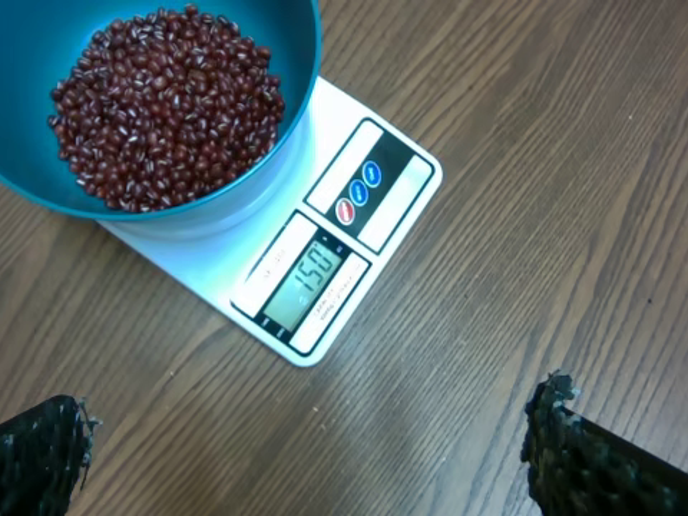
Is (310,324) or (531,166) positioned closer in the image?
(310,324)

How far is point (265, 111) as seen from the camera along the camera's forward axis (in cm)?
25.1

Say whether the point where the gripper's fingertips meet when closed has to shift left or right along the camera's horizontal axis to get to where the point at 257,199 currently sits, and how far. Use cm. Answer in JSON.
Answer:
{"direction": "left", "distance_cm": 4.1}

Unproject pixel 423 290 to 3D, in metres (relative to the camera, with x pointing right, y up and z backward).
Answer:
(0.049, -0.020, -0.293)

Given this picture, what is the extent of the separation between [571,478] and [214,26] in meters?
0.270

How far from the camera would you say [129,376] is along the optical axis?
26.6 centimetres

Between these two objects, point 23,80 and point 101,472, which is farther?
point 101,472

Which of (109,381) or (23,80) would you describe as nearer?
(23,80)

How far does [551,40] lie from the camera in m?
0.335

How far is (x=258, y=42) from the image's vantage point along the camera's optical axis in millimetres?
265

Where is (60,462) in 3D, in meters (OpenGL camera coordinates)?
(-0.054, -0.039, -0.084)

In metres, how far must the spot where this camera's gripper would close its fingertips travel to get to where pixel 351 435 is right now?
0.191

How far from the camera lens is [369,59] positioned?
31.9cm

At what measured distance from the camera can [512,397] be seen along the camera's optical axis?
286 mm

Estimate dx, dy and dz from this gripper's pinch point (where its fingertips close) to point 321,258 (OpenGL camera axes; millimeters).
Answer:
(-6, 33, -177)

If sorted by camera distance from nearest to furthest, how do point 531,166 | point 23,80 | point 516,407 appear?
1. point 23,80
2. point 516,407
3. point 531,166

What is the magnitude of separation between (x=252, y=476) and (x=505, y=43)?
328 mm

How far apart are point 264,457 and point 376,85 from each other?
0.810ft

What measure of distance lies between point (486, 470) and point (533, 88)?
25.0 centimetres

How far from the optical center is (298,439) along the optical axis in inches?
10.59

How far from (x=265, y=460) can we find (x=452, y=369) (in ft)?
0.402

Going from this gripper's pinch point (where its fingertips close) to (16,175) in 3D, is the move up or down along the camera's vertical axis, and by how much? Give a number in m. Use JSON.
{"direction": "up", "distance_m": 0.069}

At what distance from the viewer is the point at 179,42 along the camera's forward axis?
0.253 metres

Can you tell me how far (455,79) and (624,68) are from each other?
0.397 feet

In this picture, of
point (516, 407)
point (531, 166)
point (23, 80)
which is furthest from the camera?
point (531, 166)

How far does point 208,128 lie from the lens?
0.777ft

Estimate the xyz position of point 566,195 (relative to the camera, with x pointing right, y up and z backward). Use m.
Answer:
(0.145, 0.041, -0.314)
